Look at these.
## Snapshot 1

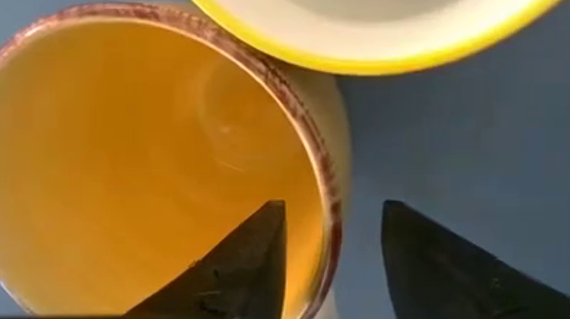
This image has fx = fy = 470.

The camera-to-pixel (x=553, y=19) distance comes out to 0.147 meters.
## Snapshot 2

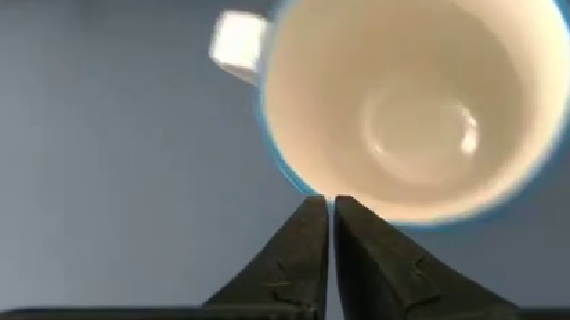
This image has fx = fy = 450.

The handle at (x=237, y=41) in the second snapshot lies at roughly 0.153 meters from the camera.
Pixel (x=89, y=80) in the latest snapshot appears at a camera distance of 0.280 meters.
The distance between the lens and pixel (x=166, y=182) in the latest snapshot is 0.245 meters.
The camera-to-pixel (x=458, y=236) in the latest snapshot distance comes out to 0.190 meters.
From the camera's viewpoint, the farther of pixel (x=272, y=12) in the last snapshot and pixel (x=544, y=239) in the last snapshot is pixel (x=272, y=12) in the last snapshot.
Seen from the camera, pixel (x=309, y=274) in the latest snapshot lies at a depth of 0.067 meters.
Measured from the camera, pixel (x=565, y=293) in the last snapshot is 0.174 meters away.
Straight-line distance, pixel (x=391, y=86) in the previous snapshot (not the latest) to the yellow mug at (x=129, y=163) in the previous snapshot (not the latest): 0.091 meters.
